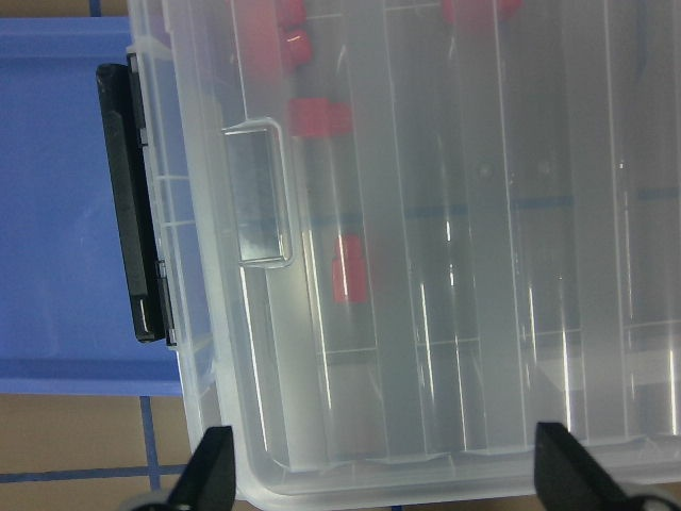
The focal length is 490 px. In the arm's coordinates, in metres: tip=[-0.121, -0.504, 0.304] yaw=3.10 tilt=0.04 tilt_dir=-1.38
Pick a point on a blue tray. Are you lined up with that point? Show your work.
Blue tray: at (67, 338)
Where the gripper would land: (362, 292)
Gap right in the image ≈ -0.287 m
Gap up in the image ≈ -0.039 m
Image right, in the arm's axes = (cos(yaw), sin(yaw)) = (cos(3.10), sin(3.10)) = (-0.999, 0.042)
Image up, in the arm's axes = (-sin(yaw), cos(yaw)) = (-0.042, -0.999)
Move = gap right · image right + gap up · image up = -0.287 · (-0.999, 0.042) + (-0.039) · (-0.042, -0.999) = (0.288, 0.027) m
New position = tip + move = (-0.121, -0.504) + (0.288, 0.027) = (0.167, -0.477) m
Distance to move = √(0.288² + 0.027²) = 0.289 m
Lined up (within 0.02 m)? 0.289 ≥ 0.02, so no
